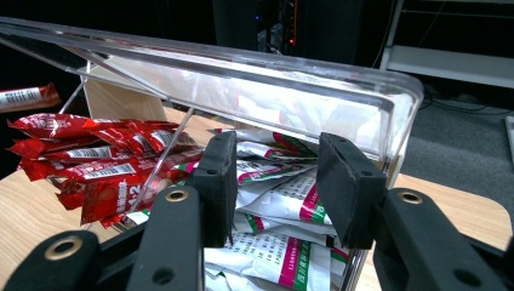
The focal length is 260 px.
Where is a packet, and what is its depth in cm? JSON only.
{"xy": [38, 97], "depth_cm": 21.5}
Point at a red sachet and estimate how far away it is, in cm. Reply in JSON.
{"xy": [45, 125], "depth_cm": 18.7}
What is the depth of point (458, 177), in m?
1.260
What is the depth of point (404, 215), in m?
0.063
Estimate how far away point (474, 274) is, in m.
0.047
